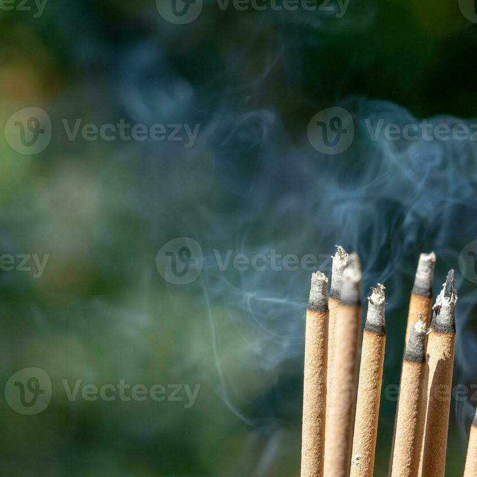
Operator: how far away is the burning incense stick at (334,297) from the camera in this shot
Robot: 128 mm
Operator: I'd like the distance from the camera to the gray ash tip at (445,306).
Robot: 123 mm
Operator: Please tell me the depth of the surface at (405,445) as seen from the camera.
Robot: 123 mm
Operator: For this image, determine the depth of the surface at (341,440).
Robot: 117 mm
